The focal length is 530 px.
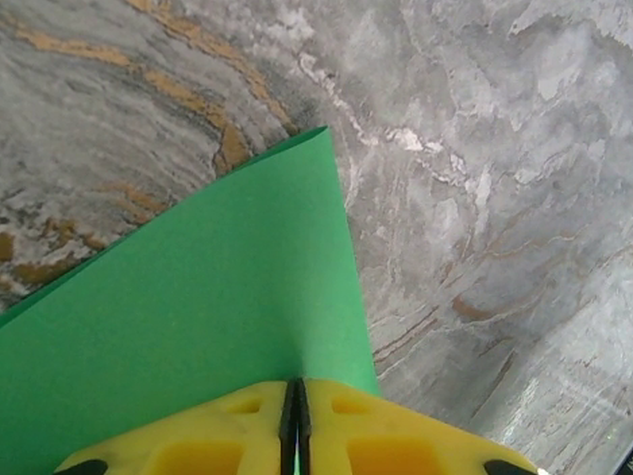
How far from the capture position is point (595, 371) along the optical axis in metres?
0.24

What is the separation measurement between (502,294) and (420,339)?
1.40 inches

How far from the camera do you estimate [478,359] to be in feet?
0.49

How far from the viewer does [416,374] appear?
127 mm

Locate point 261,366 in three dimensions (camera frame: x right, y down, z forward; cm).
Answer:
(-0.9, 2.0, 8.5)

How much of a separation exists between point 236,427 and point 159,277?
0.02m

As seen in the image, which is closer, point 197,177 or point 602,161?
point 197,177

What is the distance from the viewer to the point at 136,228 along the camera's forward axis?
0.06m

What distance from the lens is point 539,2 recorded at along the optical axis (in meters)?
0.11

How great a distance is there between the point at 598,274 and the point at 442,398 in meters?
0.09

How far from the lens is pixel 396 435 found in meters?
0.07

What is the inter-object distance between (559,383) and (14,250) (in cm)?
20.6

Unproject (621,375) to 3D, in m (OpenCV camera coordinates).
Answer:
(0.155, 0.070, 0.281)

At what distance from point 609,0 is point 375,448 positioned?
12.2 centimetres

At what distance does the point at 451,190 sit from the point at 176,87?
66 mm

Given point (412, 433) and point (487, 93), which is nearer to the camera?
point (412, 433)

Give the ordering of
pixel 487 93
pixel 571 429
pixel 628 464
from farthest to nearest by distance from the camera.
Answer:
pixel 628 464 → pixel 571 429 → pixel 487 93

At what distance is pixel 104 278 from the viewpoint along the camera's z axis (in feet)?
0.20

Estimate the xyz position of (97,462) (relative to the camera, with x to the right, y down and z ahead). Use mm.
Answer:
(-26, 27, 63)

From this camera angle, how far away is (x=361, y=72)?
8.0 cm

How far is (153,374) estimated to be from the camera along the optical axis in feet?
0.23

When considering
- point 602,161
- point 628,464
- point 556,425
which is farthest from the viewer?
point 628,464

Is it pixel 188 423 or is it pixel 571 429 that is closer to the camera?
pixel 188 423
